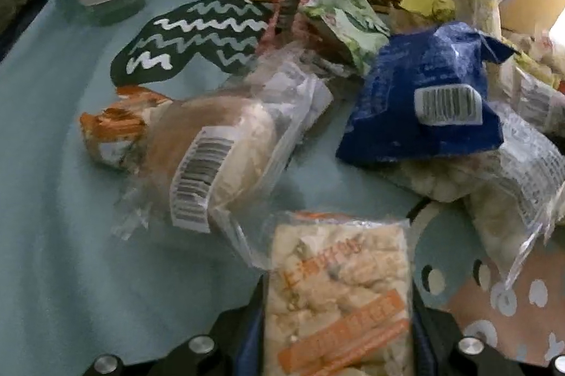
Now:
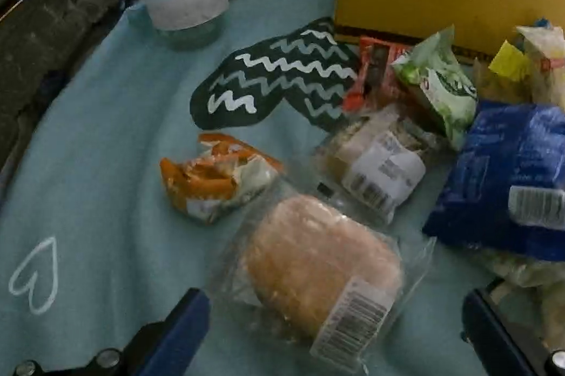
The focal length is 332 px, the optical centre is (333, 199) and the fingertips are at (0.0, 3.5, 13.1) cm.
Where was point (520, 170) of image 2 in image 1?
[424, 74]
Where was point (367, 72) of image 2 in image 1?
[277, 18]
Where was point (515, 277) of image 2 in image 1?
[440, 192]
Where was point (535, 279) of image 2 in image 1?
[460, 191]
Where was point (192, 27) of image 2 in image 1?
out of view
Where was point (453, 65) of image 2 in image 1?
[367, 10]
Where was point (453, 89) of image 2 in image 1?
[363, 27]
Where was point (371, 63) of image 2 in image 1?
[281, 11]
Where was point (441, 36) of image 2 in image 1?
out of view
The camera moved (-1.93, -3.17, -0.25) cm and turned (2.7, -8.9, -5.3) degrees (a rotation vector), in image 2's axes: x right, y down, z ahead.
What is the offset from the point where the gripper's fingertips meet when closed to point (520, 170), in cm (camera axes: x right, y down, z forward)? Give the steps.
Same point in image 1: (424, 74)
Lens distortion: large, but it has little effect on this depth
Corrected for the turn = (424, 74) rotated by (-2.7, 8.9, 5.3) degrees = (492, 96)
Shift in y = 96 - 170 = -74 px
Pixels from centre = 96 - 199 = -103 px
Depth = (focal length · move down - pixels from centre · move ahead) / shift = (332 · (-3.17) - (-103) · (-0.25)) / (-74) = (-1052.44 - 25.75) / (-74) = -1078.19 / (-74) = 14.6 cm
Right of the camera ≈ 9.3 cm
Down from the camera ≈ -1.5 cm
Offset = (right, down, depth) - fingertips = (9.3, -1.5, 14.6) - (0.0, 3.5, 13.1) = (9.3, -5.0, 1.5) cm
Would closing now pinch that exact spot? no
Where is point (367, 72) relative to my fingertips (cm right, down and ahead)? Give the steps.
Same point in image 1: (277, 18)
Lens distortion: too large to triangulate
Depth by eye ≈ 23.0 cm
Right of the camera ≈ 2.5 cm
Down from the camera ≈ -9.4 cm
Offset = (right, down, depth) - fingertips = (2.5, -9.4, 23.0) - (0.0, 3.5, 13.1) = (2.5, -12.9, 9.9) cm
Would closing now pinch that exact spot? no
